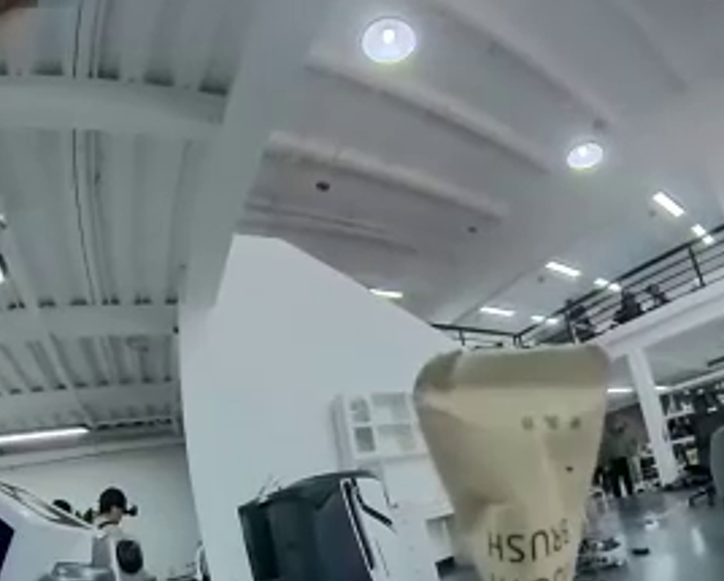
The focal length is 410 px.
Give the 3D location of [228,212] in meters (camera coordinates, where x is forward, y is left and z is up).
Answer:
(2.297, 0.682, 0.407)

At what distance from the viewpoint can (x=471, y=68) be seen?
5.87m

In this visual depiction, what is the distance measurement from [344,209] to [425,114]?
86.54 inches

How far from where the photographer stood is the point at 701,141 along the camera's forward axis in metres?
5.04

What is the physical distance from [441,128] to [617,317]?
428.1 centimetres

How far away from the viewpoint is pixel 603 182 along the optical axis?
6.75 m

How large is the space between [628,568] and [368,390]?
290.8cm

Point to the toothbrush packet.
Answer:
(517, 468)

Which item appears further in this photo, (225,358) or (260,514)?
(225,358)

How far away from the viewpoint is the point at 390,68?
19.598 feet

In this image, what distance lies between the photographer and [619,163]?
6405mm

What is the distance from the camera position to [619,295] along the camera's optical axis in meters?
6.38

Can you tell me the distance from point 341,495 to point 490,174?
6.73m

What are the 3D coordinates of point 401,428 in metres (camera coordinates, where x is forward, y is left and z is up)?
(3.941, -0.334, -1.331)

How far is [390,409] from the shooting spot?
399.7 cm

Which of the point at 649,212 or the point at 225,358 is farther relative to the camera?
the point at 649,212

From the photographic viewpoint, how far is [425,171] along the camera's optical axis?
297.71 inches

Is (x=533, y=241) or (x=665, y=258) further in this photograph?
(x=533, y=241)
